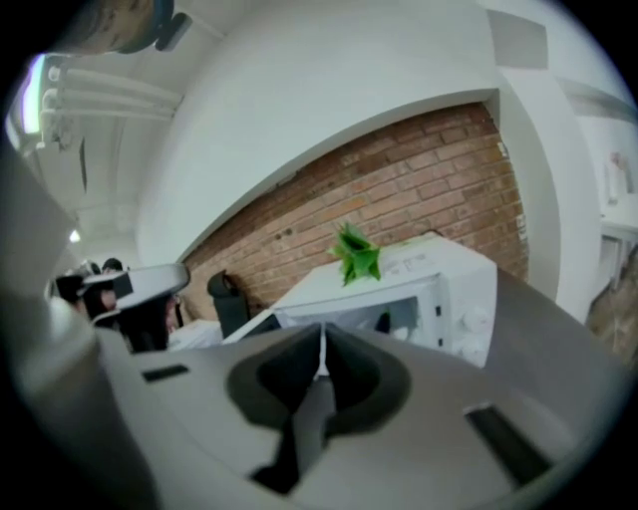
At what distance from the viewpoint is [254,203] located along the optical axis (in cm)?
75.3

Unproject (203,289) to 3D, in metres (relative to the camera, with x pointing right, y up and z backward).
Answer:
(-1.137, -0.358, -1.213)

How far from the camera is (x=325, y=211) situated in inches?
24.82

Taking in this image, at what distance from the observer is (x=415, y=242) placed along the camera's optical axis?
14.74 inches

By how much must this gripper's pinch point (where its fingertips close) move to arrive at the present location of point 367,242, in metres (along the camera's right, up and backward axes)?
(0.102, 0.073, -0.195)

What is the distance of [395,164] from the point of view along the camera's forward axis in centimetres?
49.0

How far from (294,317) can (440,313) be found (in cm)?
30.1

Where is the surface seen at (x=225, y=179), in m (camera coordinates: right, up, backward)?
(-0.475, 0.361, -0.629)

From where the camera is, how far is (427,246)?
12.21 inches

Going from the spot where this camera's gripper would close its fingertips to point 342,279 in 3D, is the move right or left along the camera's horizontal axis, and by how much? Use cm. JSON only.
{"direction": "right", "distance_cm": 5.5}

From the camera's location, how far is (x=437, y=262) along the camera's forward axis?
0.736 ft

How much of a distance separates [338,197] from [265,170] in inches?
12.44

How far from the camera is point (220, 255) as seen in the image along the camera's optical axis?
3.179 feet

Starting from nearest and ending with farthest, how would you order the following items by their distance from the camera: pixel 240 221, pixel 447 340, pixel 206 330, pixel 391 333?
1. pixel 447 340
2. pixel 391 333
3. pixel 240 221
4. pixel 206 330

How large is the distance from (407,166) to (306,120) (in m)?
0.409

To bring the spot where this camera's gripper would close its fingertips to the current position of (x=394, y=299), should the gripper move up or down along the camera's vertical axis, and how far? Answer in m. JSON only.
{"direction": "down", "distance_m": 0.026}

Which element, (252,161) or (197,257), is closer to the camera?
(252,161)

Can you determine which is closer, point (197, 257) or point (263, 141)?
point (263, 141)

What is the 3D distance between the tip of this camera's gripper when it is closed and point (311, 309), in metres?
0.201

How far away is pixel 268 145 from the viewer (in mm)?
508

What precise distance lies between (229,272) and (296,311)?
2.927 ft

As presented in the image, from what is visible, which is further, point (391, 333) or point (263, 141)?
point (263, 141)

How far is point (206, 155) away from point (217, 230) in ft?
1.612

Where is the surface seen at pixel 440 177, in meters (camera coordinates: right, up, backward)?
(0.444, 0.280, -0.441)

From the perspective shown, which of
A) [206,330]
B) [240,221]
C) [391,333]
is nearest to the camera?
[391,333]

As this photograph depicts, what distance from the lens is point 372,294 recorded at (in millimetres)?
243

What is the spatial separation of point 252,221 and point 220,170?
1.056 feet
